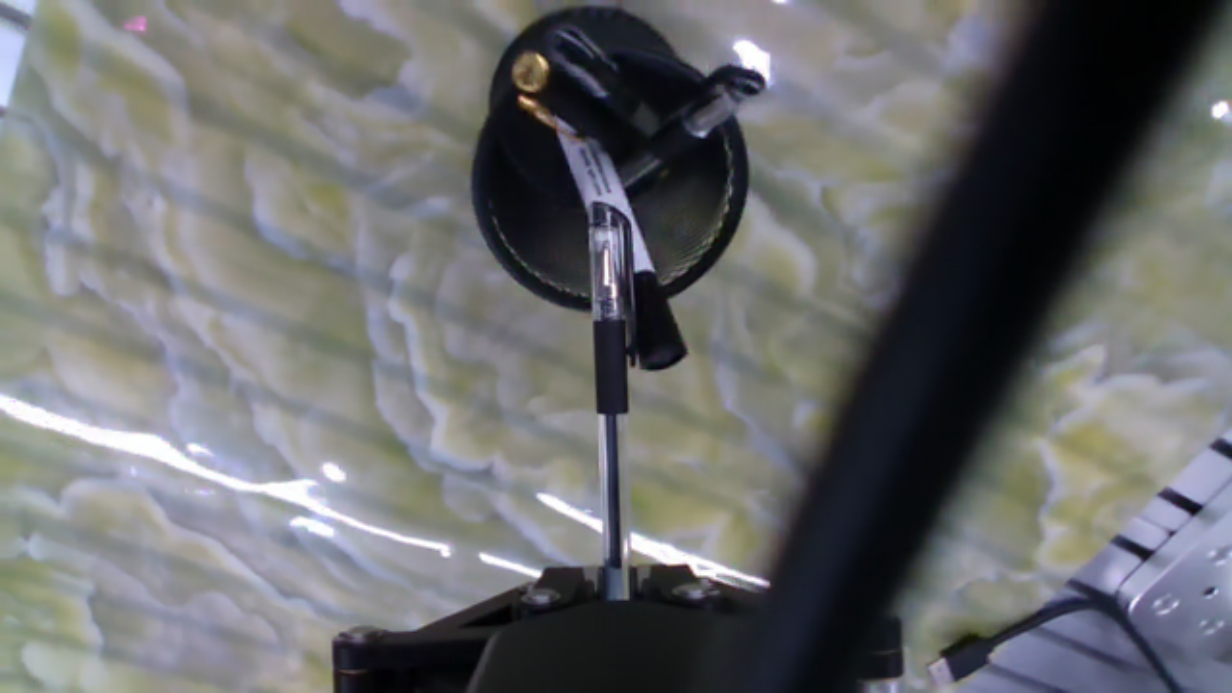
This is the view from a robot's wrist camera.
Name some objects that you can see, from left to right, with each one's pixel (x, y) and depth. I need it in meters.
- black leather pen holder: [530, 212]; 0.290 m
- black USB cable: [969, 655]; 0.546 m
- silver metal device: [1169, 566]; 0.533 m

